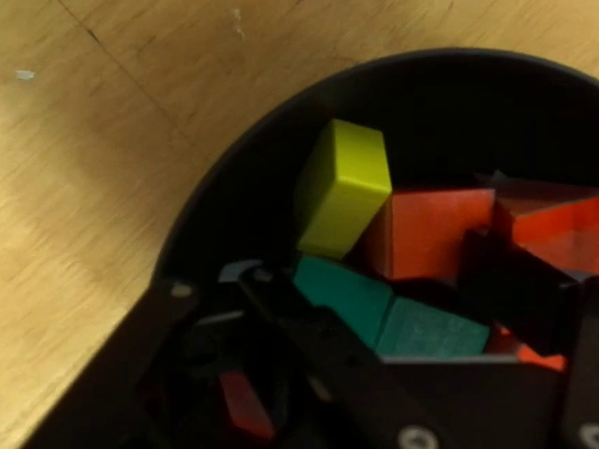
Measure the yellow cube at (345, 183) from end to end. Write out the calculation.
True span ≈ 4.3 cm
Endpoints: (310, 254), (373, 129)
Apparent span = √((373 - 310)² + (254 - 129)²) = 140 px
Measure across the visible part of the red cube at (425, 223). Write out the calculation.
True span ≈ 2.7 cm
Endpoints: (425, 190), (425, 277)
Apparent span = 277 - 190 = 87 px
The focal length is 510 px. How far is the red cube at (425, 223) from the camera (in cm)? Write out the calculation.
Depth = focal length × true span / apparent span = 510 × 2.7 / 87 = 15.8 cm
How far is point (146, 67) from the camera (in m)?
0.188
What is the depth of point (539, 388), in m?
0.087
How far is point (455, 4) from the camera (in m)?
0.193
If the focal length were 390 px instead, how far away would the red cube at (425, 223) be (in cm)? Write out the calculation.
Depth = focal length × true span / apparent span = 390 × 2.7 / 87 = 12.1 cm
